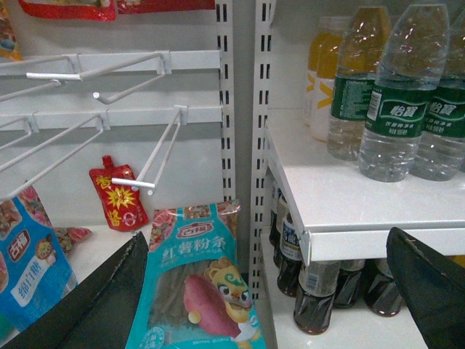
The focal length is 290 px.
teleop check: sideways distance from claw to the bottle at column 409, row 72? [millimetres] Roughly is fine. Right 175mm.
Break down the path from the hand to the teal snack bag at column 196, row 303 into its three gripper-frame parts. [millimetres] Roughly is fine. Left 71mm, down 314mm, forward 212mm.
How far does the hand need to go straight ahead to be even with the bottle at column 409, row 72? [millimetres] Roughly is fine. 248mm.
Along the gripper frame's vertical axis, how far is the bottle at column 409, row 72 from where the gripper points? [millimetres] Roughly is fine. Up 15mm.
